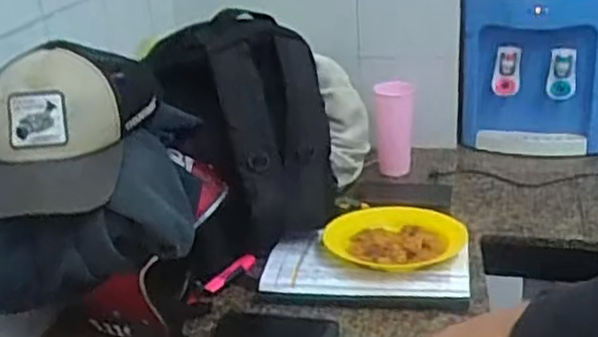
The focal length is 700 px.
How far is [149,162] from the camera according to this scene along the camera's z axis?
81.0cm

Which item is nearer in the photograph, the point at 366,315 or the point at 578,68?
the point at 366,315

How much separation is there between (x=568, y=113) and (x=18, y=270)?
1.076 meters

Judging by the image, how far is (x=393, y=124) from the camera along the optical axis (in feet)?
4.390

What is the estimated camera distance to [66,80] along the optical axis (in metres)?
0.789

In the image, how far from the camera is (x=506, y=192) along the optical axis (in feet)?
4.036

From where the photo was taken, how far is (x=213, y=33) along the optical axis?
1066mm

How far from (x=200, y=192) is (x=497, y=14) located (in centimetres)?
69.4

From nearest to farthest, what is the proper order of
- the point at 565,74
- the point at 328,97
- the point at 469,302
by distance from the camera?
the point at 469,302 < the point at 328,97 < the point at 565,74

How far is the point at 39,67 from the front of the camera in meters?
0.791

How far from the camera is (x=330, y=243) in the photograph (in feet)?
3.543

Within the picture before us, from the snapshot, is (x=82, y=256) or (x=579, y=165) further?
(x=579, y=165)

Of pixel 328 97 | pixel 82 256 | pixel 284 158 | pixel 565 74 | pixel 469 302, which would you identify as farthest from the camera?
pixel 565 74

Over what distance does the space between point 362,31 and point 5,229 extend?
2.874 feet

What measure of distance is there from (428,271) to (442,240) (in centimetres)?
11.2

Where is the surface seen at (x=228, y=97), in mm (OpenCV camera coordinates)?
(-105, -105, 1034)

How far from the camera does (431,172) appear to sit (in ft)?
4.482

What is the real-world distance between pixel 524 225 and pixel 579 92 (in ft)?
1.252

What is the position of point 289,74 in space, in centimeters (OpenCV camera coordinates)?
(-1.6, -15.1, 112.2)

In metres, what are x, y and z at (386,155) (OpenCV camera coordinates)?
(0.172, -0.025, 1.373)

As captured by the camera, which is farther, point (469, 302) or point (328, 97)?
point (328, 97)

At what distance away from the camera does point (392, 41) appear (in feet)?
4.689

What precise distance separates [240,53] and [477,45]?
54.5 cm
